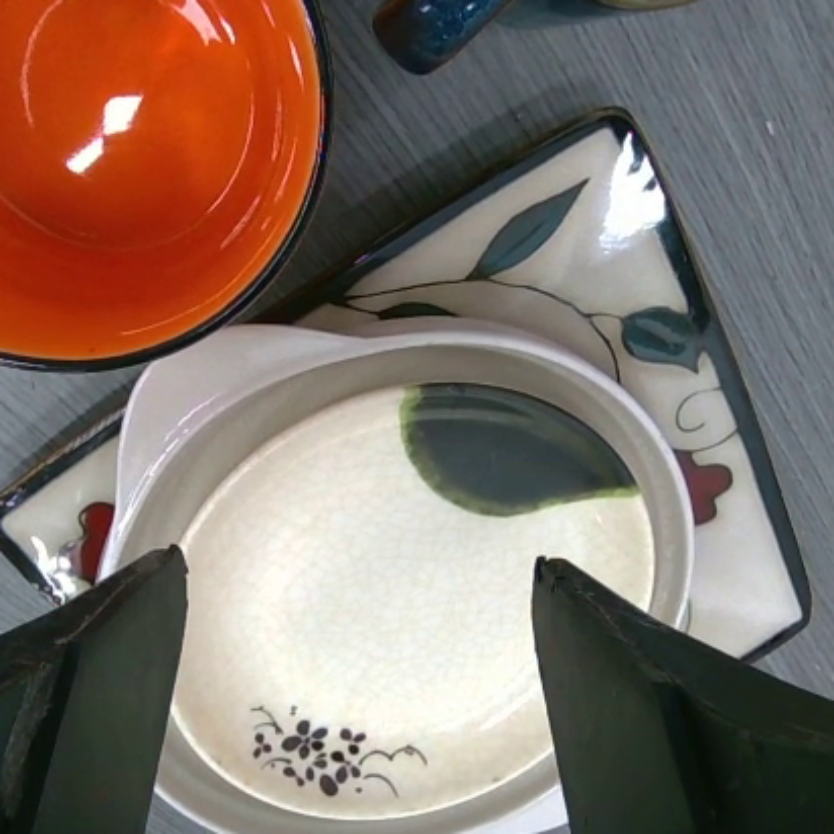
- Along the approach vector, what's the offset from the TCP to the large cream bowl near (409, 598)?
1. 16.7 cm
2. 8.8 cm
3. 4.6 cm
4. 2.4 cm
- 3
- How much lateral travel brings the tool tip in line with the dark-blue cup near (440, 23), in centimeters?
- 1.5 cm to the right
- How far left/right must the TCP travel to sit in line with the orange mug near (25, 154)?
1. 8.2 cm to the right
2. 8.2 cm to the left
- 2
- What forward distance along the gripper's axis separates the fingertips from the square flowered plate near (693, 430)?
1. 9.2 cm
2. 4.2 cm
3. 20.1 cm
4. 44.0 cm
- 1
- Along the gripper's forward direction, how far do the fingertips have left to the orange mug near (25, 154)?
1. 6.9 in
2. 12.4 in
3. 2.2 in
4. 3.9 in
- 4
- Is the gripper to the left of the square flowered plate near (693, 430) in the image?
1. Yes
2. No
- 1
